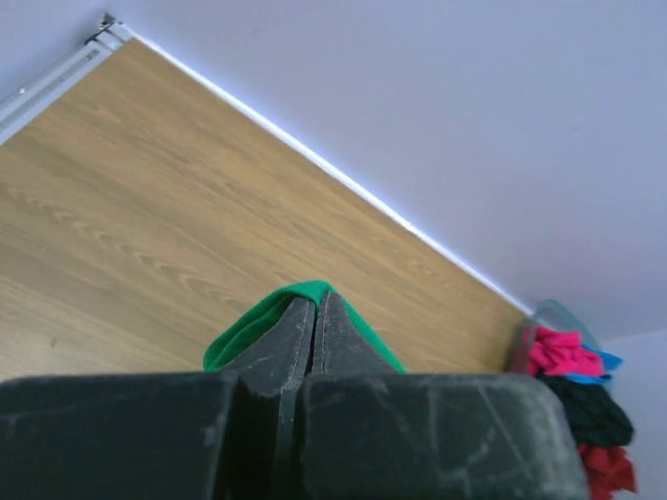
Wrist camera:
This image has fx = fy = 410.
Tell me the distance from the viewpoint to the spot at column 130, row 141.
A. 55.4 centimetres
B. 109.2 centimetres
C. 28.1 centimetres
A
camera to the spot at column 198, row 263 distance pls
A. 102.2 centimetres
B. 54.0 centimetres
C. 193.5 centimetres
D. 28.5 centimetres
B
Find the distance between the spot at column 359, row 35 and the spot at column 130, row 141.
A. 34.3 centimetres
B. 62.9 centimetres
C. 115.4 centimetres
A
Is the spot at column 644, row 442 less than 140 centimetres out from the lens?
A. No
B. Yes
B
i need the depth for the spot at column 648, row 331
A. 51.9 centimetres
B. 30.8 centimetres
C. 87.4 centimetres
C
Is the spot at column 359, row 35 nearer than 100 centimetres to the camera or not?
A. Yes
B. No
A
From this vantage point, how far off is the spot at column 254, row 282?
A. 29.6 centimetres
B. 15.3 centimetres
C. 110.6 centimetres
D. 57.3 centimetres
D
